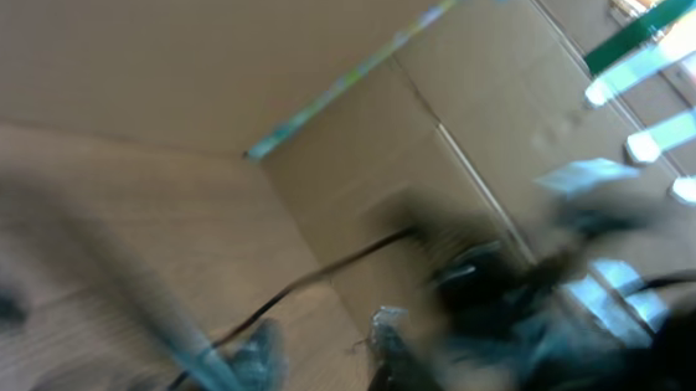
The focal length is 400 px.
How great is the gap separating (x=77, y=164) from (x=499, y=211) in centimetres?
80.5

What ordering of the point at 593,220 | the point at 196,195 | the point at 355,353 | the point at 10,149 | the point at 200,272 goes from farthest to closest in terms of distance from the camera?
the point at 355,353 → the point at 196,195 → the point at 200,272 → the point at 10,149 → the point at 593,220

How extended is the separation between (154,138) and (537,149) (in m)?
0.783

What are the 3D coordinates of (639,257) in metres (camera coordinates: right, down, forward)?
(0.576, 0.123, 0.818)

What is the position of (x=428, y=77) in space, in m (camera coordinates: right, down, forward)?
(0.186, -0.275, 0.949)

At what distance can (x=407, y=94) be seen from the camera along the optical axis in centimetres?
96.5

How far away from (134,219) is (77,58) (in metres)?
0.239

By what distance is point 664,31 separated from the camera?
0.796m

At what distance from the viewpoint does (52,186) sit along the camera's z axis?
0.522 metres

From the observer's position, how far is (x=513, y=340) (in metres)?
0.225

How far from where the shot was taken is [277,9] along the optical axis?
2.086 feet

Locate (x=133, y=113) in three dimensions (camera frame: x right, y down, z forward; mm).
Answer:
(-360, -137, 656)

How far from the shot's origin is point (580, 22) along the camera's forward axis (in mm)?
849

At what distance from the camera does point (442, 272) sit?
0.255m

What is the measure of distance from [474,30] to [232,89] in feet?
1.819

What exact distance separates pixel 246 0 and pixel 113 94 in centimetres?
24.7

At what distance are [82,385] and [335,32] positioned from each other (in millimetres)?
686

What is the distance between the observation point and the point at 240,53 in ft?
2.234

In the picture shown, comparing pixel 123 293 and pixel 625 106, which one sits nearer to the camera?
pixel 123 293

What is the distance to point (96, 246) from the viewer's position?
20.66 inches

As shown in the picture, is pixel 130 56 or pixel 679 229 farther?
pixel 679 229

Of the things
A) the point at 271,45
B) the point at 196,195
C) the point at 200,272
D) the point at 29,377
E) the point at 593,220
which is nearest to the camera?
the point at 593,220

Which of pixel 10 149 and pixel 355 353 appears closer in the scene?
pixel 10 149
